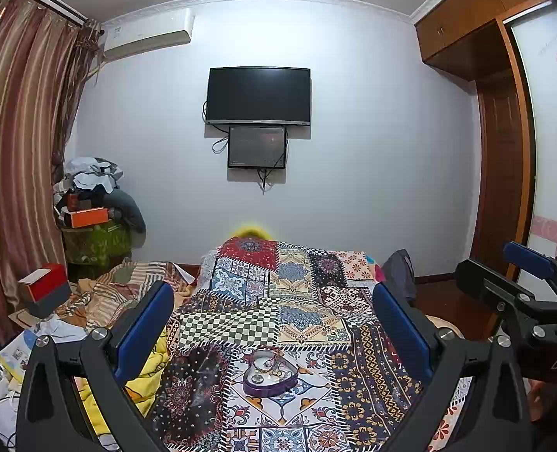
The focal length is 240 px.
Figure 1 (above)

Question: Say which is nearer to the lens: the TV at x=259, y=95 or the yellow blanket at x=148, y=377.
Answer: The yellow blanket.

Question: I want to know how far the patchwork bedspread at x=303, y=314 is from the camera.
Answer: 0.59 metres.

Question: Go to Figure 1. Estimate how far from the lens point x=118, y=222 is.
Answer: 1.48 metres.

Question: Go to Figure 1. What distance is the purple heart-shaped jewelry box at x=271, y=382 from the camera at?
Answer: 0.36 metres.

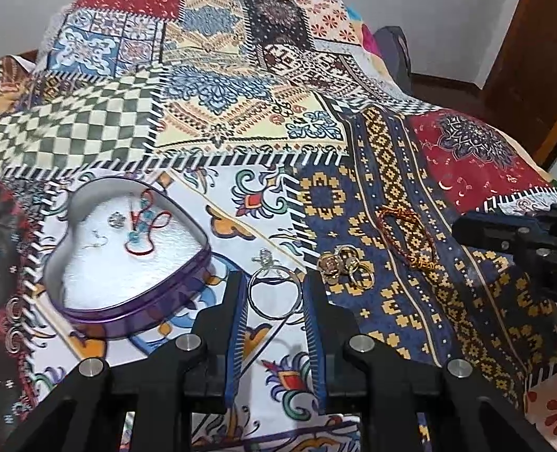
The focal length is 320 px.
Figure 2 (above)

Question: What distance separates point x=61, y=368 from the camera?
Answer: 0.15 metres.

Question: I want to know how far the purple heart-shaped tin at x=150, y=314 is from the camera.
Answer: 0.17 metres.

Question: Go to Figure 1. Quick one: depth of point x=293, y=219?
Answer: 1.75 metres.

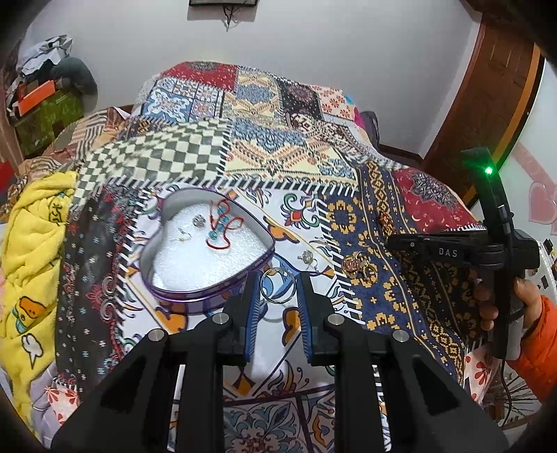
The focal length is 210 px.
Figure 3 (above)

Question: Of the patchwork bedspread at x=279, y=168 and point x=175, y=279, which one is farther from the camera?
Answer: The patchwork bedspread at x=279, y=168.

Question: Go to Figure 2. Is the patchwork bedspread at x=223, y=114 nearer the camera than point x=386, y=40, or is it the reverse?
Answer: The patchwork bedspread at x=223, y=114.

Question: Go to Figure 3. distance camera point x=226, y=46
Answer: 0.95 metres.

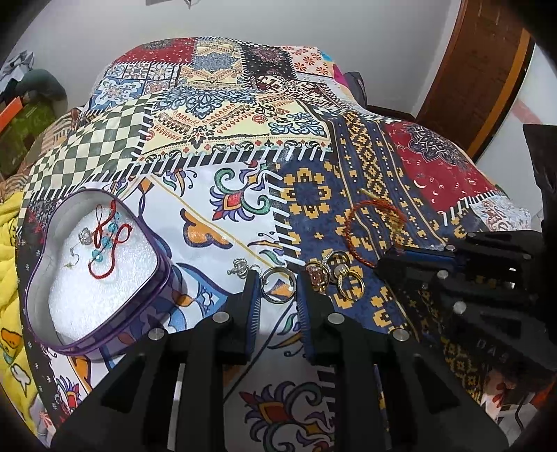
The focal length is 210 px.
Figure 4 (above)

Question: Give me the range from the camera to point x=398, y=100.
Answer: 1.53 metres.

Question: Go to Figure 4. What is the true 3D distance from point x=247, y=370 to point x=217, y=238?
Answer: 0.08 metres.

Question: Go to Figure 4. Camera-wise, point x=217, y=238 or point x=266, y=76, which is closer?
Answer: Point x=217, y=238.

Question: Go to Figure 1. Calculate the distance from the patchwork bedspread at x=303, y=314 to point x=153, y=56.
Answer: 2.12 metres.

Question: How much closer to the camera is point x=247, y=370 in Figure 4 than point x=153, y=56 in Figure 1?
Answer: 1.31 metres.

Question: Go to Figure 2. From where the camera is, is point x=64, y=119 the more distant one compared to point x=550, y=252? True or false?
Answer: True.

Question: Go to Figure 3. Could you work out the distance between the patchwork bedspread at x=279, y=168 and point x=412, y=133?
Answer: 2.10 metres.

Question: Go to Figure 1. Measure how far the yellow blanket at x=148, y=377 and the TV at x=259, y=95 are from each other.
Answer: 1.65 metres.

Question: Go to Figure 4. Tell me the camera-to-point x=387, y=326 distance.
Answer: 0.11 metres.

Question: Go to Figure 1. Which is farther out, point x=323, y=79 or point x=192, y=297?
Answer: Point x=323, y=79.

